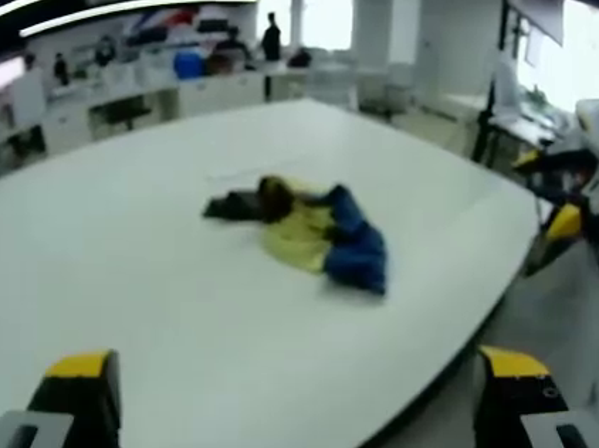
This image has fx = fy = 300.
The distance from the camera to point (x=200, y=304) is 14.7 inches.
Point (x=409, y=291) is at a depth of 16.0 inches.
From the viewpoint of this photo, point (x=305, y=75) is 105.3 inches away.
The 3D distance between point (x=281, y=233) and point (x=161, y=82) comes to 91.0 inches.
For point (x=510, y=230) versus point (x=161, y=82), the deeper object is point (x=161, y=82).
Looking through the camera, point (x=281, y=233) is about 18.8 inches away.
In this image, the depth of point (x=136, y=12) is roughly 180.7 inches.
